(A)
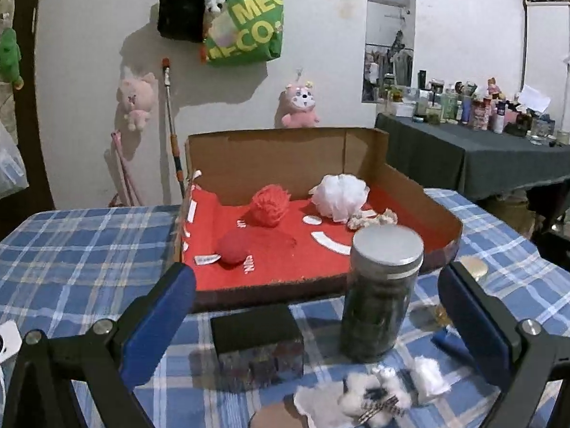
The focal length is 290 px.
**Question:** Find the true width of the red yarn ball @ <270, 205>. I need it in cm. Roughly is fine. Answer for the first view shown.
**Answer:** 6 centimetres

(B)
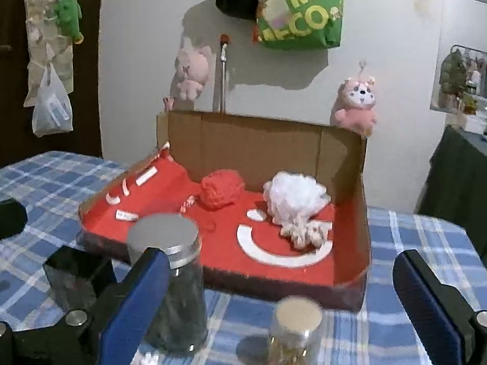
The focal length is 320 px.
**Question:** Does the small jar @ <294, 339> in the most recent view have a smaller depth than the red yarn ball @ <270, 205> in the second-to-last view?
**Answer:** Yes

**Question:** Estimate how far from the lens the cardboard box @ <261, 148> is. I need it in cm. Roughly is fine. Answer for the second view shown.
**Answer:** 54 centimetres

